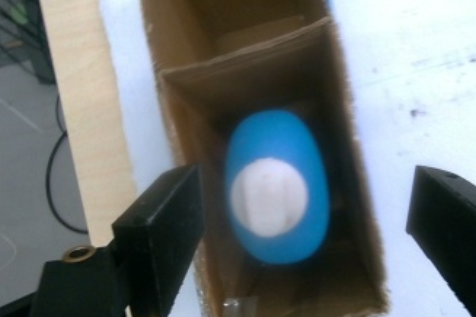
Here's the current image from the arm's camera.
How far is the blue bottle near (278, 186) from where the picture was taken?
Approx. 0.127 m.
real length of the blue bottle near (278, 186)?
Approx. 0.080 m.
